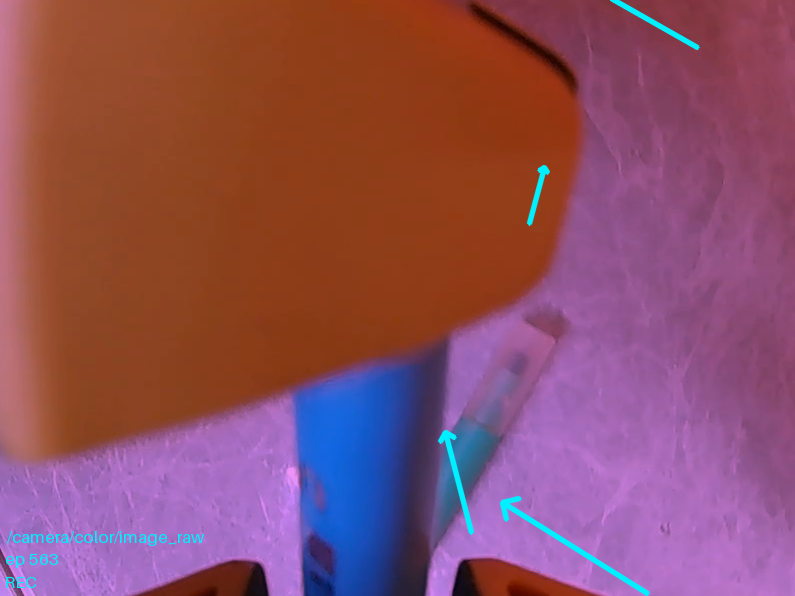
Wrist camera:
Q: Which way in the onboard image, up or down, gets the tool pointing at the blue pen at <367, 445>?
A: Up.
